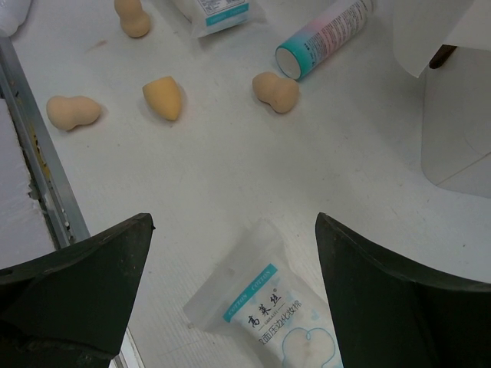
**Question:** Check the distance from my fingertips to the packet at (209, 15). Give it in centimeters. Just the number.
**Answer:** 30.3

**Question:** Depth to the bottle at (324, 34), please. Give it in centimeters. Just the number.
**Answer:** 33.6

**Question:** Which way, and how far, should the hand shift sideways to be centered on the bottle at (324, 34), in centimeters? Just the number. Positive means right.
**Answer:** 9.4

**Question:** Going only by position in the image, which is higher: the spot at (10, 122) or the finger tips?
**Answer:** the spot at (10, 122)

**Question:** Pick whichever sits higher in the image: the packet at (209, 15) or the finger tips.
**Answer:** the packet at (209, 15)

